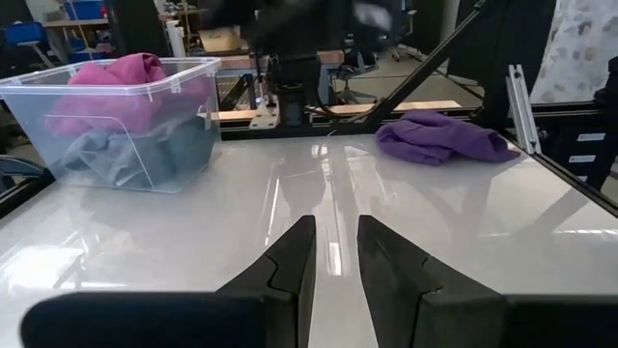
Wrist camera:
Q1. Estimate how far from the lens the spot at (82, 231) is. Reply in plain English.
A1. Roughly 36.0 cm from the viewpoint.

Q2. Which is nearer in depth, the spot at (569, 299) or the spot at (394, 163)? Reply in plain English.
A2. The spot at (569, 299) sits closer.

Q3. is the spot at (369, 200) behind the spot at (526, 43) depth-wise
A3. No

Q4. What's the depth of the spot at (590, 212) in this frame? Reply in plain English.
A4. 34.3 cm or so.

